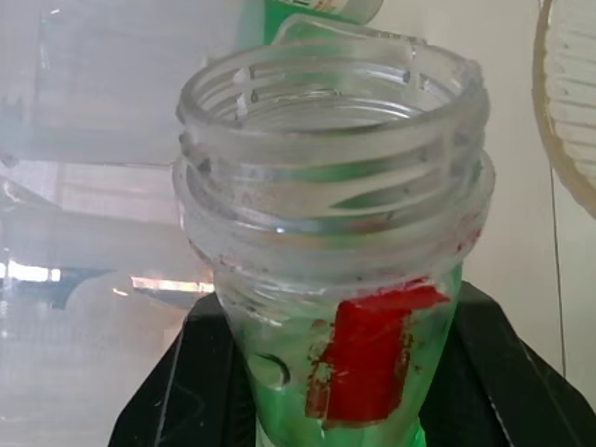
(1) Range to pixel (x=30, y=96)? [centimetres] Round it. Just the number.
Solution: 34
(2) What's the z-distance of the juice bottle seen at (x=339, y=323) from the camera? [centimetres] Round it. Just the number.
Solution: 6
(3) distance camera pixel (x=77, y=85)
[centimetres] Round it. Just the number.
Solution: 35
